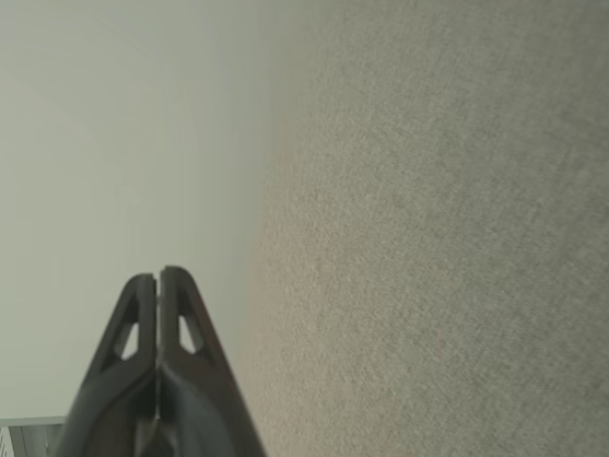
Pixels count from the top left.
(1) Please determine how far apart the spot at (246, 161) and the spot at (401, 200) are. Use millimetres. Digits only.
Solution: 580
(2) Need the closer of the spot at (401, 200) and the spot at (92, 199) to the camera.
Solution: spot at (401, 200)
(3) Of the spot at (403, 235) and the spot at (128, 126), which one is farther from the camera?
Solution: spot at (128, 126)
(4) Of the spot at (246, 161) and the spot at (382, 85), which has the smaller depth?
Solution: spot at (382, 85)
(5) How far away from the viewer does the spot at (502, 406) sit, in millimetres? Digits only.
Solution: 203
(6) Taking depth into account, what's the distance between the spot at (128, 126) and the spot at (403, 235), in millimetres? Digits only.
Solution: 588
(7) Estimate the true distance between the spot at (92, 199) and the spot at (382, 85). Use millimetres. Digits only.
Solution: 624
